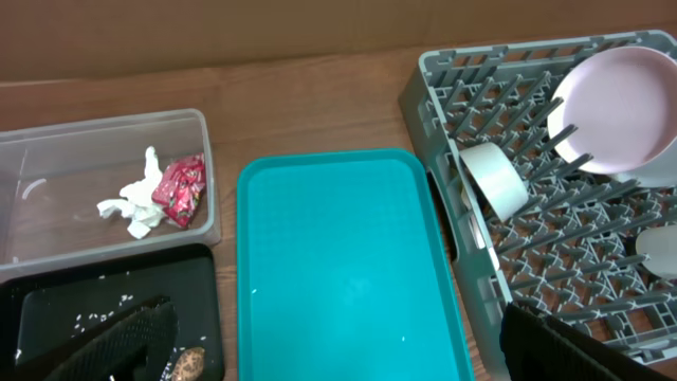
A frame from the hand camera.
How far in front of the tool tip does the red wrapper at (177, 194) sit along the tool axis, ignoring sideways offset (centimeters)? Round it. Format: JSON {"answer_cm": 35}
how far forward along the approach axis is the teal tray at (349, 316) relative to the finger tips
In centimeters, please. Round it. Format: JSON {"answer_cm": 28}
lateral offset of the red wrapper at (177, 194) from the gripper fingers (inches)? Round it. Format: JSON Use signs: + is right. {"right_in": -9}
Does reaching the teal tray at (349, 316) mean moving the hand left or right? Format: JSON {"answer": "right"}
